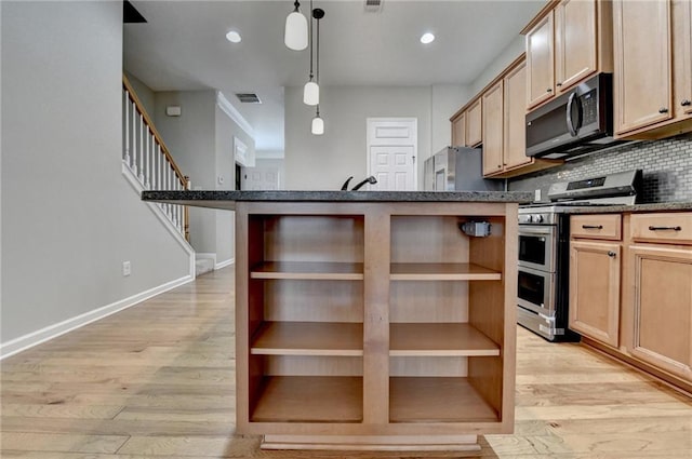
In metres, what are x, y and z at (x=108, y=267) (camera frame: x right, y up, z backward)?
(-2.02, -0.32, -2.82)

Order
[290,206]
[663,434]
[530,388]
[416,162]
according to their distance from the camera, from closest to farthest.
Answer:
[290,206] < [663,434] < [530,388] < [416,162]

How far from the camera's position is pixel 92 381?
1646 mm

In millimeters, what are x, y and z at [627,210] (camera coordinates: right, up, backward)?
(1511, 104, -1779)

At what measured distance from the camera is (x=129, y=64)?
4305mm

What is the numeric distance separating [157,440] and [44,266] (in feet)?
5.64

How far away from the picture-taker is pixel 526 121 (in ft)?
9.46

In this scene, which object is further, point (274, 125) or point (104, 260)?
point (274, 125)

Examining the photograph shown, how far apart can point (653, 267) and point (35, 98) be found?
3.72m

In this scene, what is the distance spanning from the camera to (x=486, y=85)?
13.4ft

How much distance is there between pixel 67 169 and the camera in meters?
2.41

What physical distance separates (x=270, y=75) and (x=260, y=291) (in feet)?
13.4

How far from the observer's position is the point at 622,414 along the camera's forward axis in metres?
1.39

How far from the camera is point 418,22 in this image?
336 cm

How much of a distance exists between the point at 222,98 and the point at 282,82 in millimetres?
1281

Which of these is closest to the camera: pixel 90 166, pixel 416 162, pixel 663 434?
pixel 663 434

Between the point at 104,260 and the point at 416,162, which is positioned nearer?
the point at 104,260

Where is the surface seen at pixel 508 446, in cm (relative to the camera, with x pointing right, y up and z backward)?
(59, -79, -120)

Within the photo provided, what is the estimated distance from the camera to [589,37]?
2.12 meters

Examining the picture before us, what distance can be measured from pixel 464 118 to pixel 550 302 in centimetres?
288

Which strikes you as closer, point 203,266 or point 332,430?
point 332,430

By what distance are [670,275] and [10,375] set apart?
130 inches

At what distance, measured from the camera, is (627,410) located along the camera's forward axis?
142 centimetres
